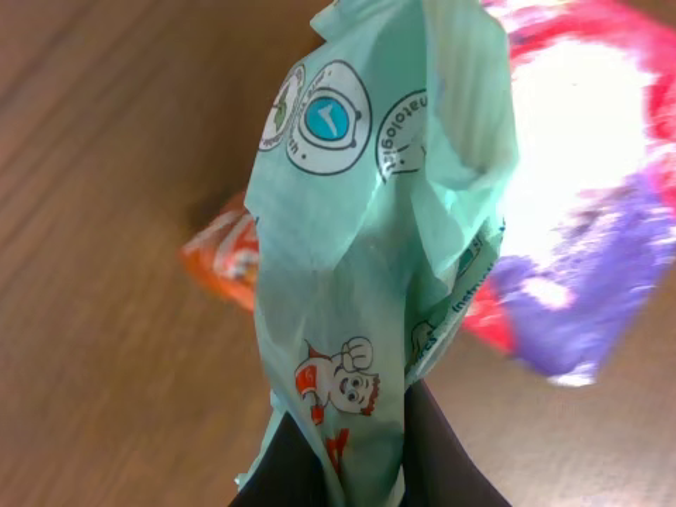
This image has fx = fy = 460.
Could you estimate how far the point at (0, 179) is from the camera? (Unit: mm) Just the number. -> 241
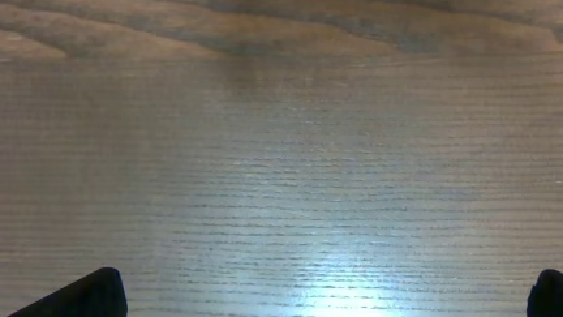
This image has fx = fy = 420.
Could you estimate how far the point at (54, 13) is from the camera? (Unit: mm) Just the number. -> 212
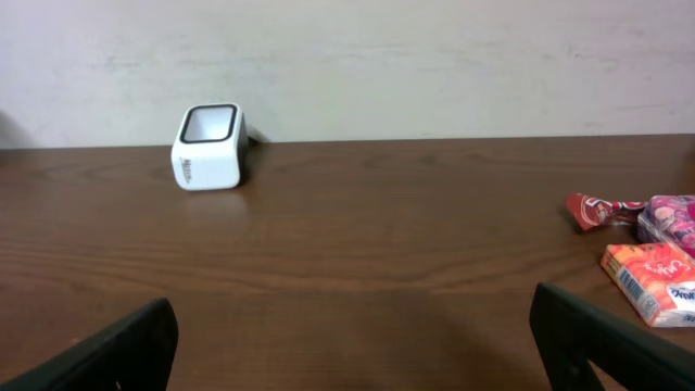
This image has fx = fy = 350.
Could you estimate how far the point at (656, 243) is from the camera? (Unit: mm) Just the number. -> 316
